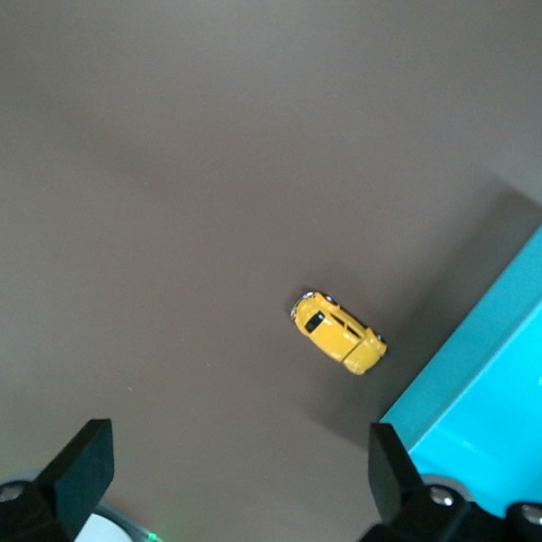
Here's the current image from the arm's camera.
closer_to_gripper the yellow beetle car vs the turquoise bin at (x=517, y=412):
the yellow beetle car
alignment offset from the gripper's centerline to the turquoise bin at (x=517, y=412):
0.281 m right and 0.129 m down
